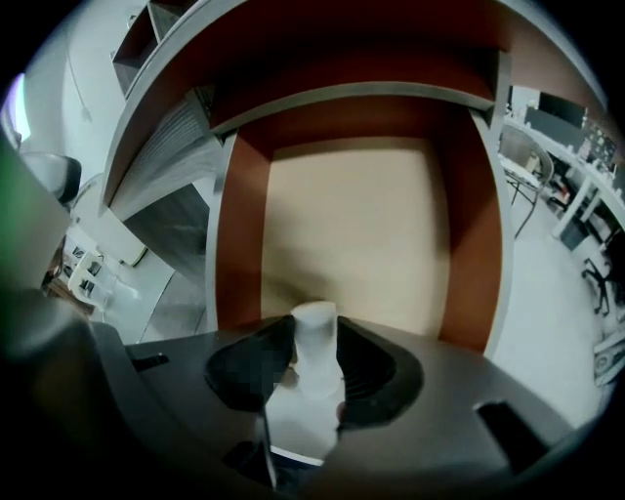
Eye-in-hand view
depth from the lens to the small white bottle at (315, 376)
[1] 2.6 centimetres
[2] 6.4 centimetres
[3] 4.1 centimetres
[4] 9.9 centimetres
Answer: [4] 9.9 centimetres
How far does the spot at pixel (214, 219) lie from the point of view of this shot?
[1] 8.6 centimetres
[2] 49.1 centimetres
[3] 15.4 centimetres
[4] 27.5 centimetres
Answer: [1] 8.6 centimetres
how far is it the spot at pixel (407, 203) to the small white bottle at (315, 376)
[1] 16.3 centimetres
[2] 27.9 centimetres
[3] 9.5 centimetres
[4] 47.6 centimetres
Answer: [1] 16.3 centimetres
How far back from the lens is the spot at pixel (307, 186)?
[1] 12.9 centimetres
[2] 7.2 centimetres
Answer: [1] 12.9 centimetres
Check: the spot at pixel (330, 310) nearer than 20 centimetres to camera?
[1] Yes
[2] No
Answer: [1] Yes
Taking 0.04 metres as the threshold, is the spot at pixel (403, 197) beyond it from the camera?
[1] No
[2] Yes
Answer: [2] Yes
